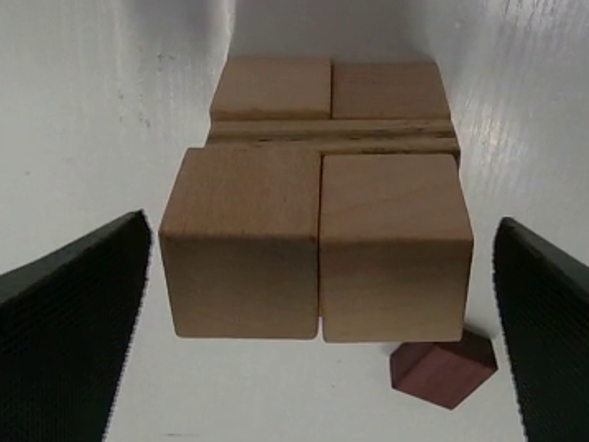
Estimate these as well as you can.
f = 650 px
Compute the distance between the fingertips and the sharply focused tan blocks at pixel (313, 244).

approximately 0.027 meters

